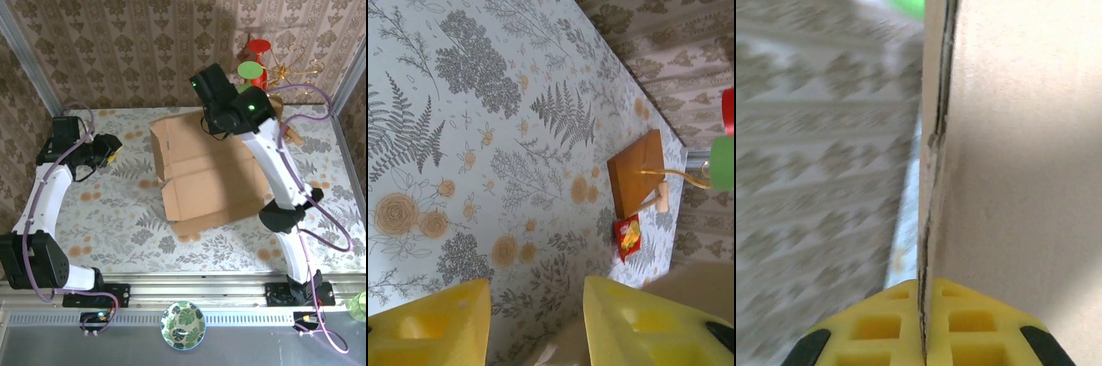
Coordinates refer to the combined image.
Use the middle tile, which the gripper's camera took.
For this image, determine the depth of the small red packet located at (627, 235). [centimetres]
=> 59.6
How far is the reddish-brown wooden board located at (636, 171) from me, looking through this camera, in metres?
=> 0.607
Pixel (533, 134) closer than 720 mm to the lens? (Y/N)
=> Y
